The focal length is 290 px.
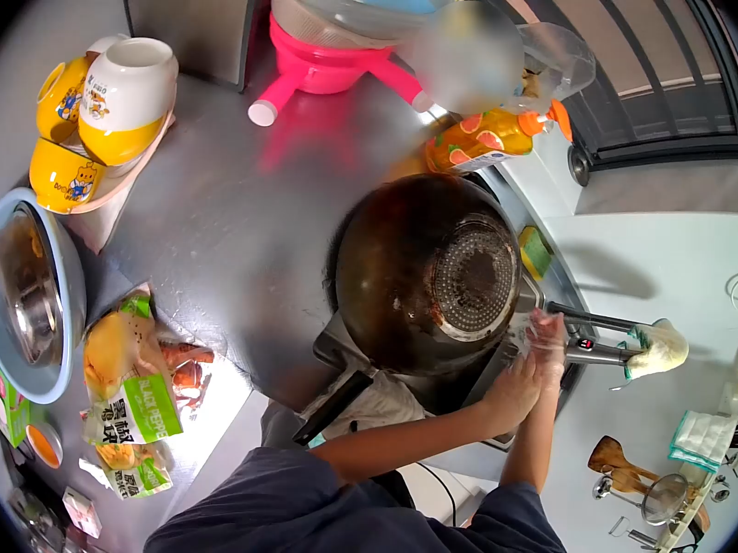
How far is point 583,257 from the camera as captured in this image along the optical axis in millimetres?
542

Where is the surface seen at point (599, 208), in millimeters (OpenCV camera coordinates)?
(492, -148, 447)

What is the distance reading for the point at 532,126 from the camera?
29.4cm

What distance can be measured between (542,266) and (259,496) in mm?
682

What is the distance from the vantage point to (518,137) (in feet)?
1.270

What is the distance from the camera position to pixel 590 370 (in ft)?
2.107

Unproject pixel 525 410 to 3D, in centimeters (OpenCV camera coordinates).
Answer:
(21.5, 18.6, 31.9)

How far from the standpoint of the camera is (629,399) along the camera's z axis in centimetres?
43.1

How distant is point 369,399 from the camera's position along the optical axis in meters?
0.485

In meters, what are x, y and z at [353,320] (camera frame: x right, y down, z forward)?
(-0.022, 0.063, 0.400)

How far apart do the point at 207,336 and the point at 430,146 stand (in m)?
0.493

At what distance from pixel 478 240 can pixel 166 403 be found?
1.555 ft

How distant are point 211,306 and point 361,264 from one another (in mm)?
238

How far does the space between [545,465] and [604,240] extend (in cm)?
47.9

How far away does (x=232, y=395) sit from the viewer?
1.331 feet

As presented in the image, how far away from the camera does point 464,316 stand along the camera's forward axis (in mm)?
367

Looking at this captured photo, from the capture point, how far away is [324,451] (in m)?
0.314
